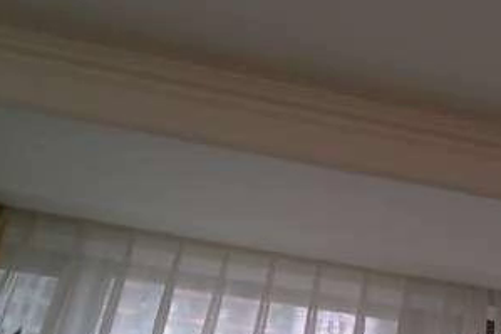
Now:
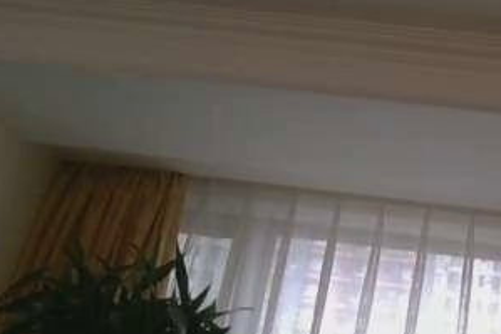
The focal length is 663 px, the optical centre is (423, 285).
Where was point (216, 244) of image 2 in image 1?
[36, 283]
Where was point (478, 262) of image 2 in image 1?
[322, 313]
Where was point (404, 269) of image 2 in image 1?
[246, 317]
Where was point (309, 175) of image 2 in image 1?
[147, 216]
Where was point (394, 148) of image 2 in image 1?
[238, 196]
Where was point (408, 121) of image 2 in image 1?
[251, 171]
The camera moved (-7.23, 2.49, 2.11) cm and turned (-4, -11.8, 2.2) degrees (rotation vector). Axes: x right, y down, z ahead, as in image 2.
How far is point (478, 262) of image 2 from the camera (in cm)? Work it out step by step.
Same point in image 1: (322, 313)
Lens distortion: small
Without the rotation = (322, 313) rotated by (4, 11.8, -2.2) degrees = (460, 268)
Disparity in x = 460 - 478 = -18 px
Pixels from centre = 460 - 423 = 37 px
Depth = (focal length · move right - pixels from centre · move ahead) / disparity = (663 · (-7.23) - 37 · 2.11) / (-18) = (-4793.49 - 78.07) / (-18) = -4871.56 / (-18) = 270.6 cm
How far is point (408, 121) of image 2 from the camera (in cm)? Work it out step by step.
Same point in image 1: (251, 171)
Lens distortion: small
Without the rotation = (251, 171) rotated by (4, 11.8, -2.2) degrees = (385, 131)
Disparity in x = 385 - 408 = -23 px
Pixels from centre = 385 - 423 = -38 px
Depth = (focal length · move right - pixels from centre · move ahead) / disparity = (663 · (-7.23) - (-38) · 2.11) / (-23) = (-4793.49 - (-80.18)) / (-23) = -4713.31 / (-23) = 204.9 cm
